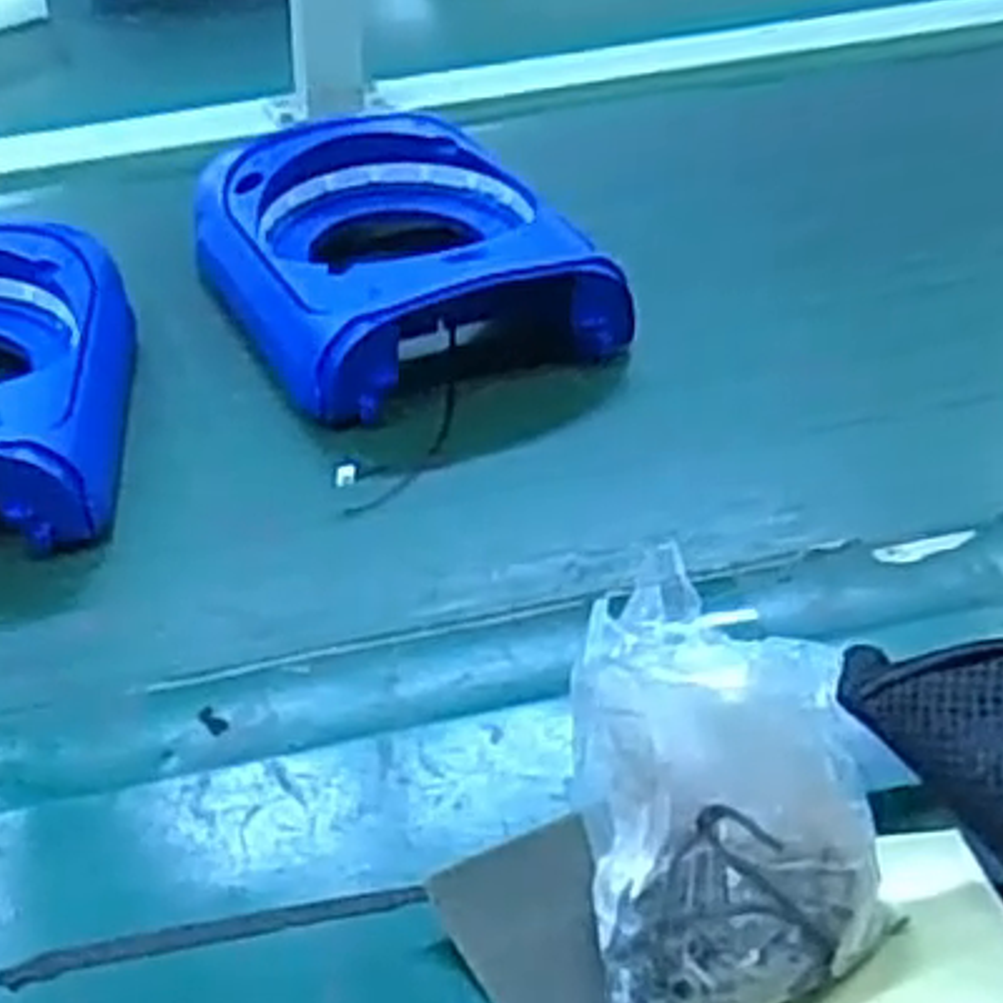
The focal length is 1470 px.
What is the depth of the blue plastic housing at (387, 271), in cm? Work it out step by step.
Edge pixels: (199, 271), (623, 271)
Real span: about 22.2 cm
Apparent span = 623 - 199 = 424 px
Distance = focal length * real span / apparent span = 1470 * 22.2 / 424 = 77.0 cm
